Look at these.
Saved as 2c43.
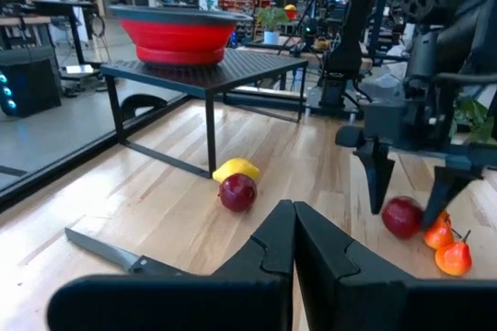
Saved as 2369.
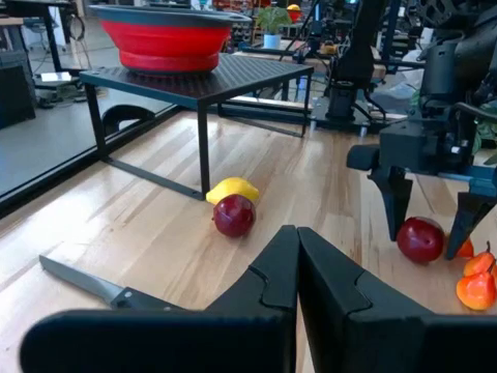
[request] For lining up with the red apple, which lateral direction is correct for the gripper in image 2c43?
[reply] Right.
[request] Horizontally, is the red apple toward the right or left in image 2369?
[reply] Right.
